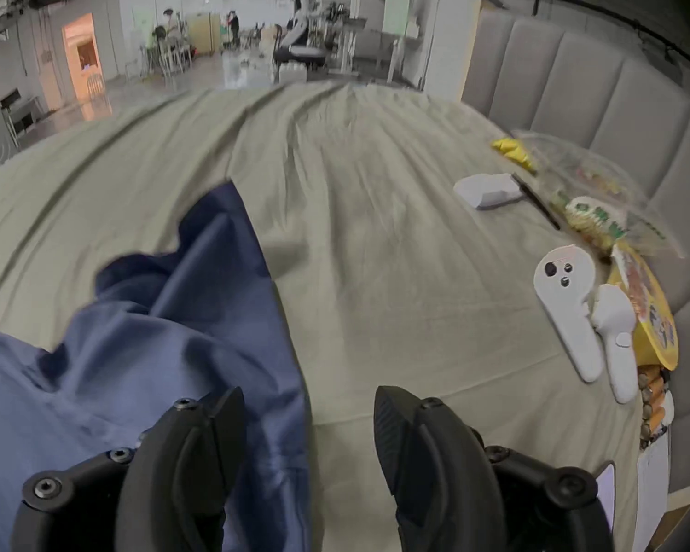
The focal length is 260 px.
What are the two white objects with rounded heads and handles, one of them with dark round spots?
They look like handheld controllers
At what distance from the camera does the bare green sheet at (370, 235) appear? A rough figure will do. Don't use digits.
twenty-three centimetres
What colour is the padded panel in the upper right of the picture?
Grey
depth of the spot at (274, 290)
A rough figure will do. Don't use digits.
eighteen centimetres
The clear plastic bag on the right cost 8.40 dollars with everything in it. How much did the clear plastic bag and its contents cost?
The bag and its contents cost 8.40 dollars.
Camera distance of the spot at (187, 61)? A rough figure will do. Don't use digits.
three hundred forty-nine centimetres
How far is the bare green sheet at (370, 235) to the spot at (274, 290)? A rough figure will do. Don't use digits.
ten centimetres
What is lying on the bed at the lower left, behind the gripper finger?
A piece of blue fabric, possibly clothing
